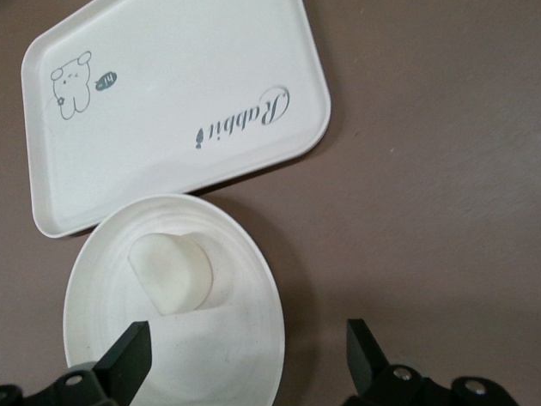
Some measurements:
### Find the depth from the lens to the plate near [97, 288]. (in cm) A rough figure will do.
Approximately 28 cm.

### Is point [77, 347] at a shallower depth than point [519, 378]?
No.

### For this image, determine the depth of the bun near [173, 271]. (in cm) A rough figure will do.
About 23 cm.

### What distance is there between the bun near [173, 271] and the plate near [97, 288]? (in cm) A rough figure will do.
I get 10 cm.

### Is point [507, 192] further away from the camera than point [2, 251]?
No.

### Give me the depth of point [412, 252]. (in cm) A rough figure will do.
21 cm, roughly.

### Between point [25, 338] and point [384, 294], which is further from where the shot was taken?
That's point [25, 338].

